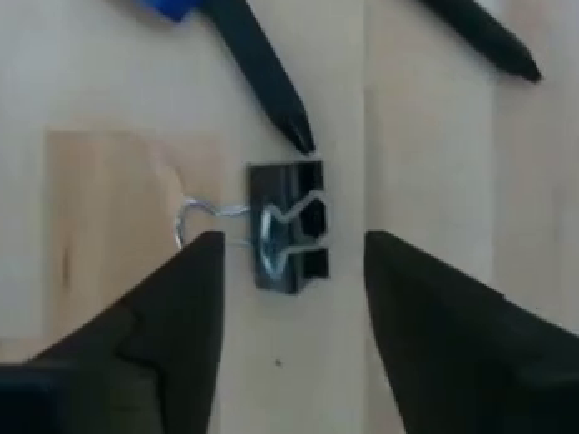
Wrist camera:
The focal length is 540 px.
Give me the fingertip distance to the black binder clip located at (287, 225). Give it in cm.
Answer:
3.3
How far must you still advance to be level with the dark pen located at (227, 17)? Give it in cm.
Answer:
5.2
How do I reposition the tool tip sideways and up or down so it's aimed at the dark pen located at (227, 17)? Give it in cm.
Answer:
1.6 to the left, then 4.2 up
